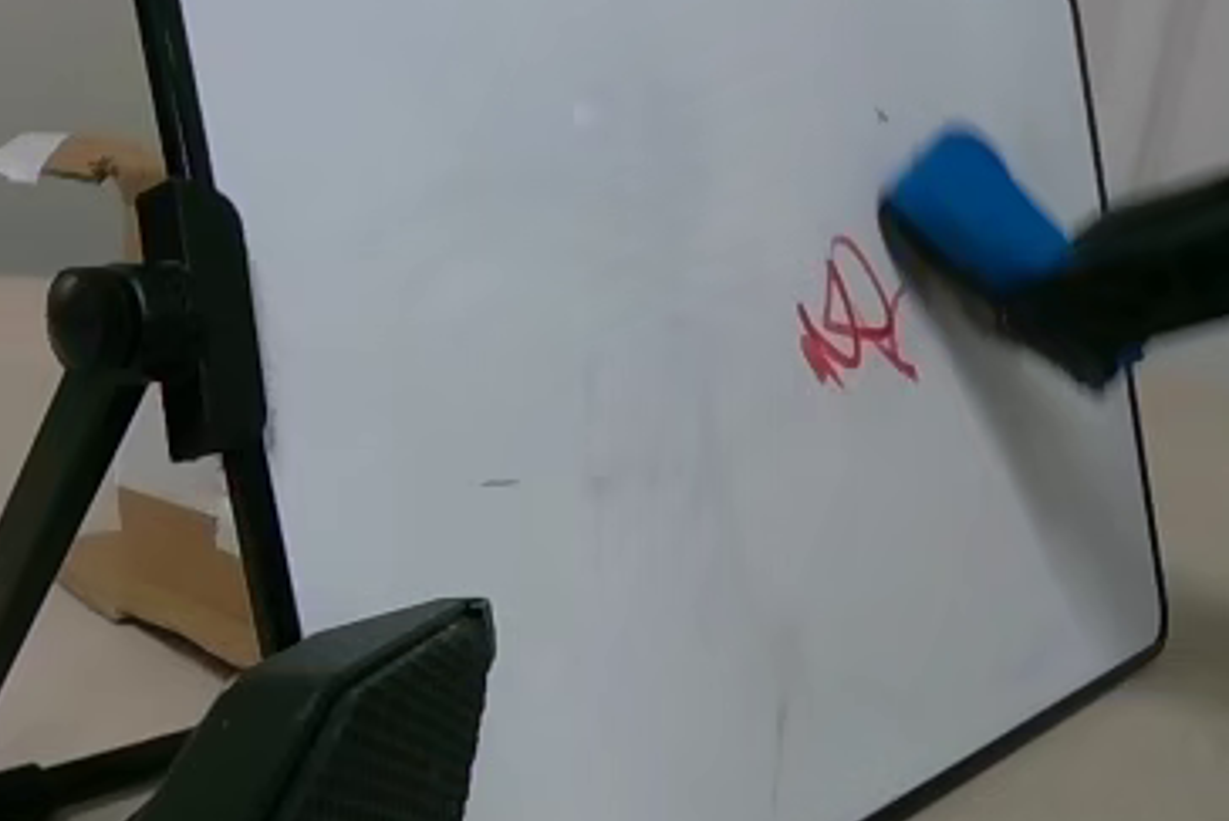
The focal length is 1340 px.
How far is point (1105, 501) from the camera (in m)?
0.356
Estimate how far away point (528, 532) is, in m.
0.200
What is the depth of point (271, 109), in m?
0.173
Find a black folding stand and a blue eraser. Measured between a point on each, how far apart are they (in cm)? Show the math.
Black folding stand: at (170, 326), depth ≈ 15.6 cm
Blue eraser: at (960, 201), depth ≈ 28.3 cm
Offset across the image ≈ 11.9 cm
Depth offset = 28.3 − 15.6 = 12.7 cm
Straight-line distance = √(offset across the image² + depth offset²) = √(11.9² + 12.7²) = 17.4 cm
